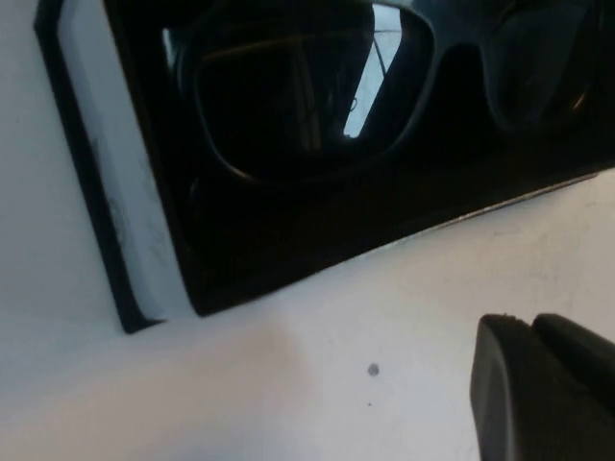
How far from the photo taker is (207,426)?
15.3cm

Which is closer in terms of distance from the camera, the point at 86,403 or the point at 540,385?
the point at 540,385

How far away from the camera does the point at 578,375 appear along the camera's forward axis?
8.9cm

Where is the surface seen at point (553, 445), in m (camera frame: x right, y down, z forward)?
(0.030, 0.025, 0.070)

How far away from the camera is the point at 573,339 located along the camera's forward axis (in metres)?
0.100

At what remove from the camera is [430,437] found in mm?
186

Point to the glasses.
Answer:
(298, 96)

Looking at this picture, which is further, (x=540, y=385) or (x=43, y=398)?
(x=43, y=398)

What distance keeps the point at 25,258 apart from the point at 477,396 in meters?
0.108

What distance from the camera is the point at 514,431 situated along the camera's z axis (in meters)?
0.074

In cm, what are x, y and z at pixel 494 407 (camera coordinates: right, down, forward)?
(3.3, 2.9, 10.1)

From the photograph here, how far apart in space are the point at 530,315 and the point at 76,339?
0.153 metres

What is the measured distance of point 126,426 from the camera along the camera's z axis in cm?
14.5

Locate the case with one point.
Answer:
(121, 206)

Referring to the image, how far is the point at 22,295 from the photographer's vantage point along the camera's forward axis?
14.1 centimetres

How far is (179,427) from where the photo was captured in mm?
150

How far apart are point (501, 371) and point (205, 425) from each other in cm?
8.7

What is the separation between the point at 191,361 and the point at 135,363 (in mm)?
14
